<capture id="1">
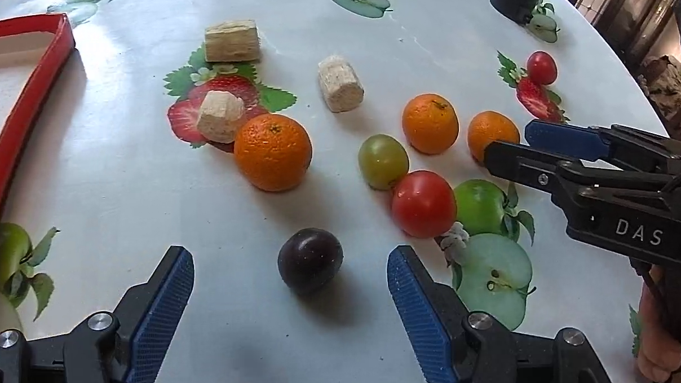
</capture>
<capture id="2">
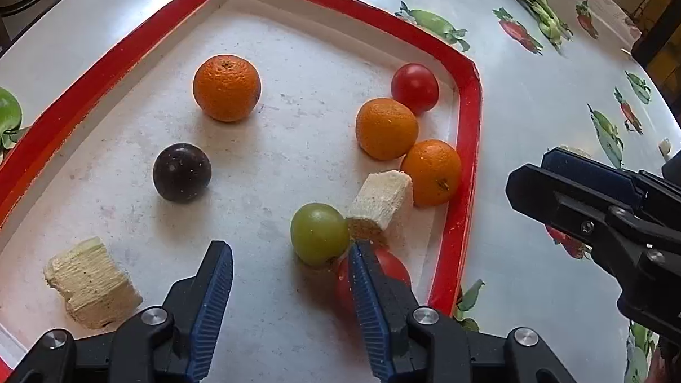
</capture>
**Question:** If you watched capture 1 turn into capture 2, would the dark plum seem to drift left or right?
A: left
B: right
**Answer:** A

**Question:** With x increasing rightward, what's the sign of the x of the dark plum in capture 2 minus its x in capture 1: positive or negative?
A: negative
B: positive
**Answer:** A

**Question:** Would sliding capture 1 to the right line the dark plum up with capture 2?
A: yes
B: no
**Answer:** B

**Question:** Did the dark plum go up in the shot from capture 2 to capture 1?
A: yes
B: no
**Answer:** B

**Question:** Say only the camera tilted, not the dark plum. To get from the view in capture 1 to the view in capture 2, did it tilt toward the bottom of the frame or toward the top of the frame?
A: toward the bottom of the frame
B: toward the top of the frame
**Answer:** A

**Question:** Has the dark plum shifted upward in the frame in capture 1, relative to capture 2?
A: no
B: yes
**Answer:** A

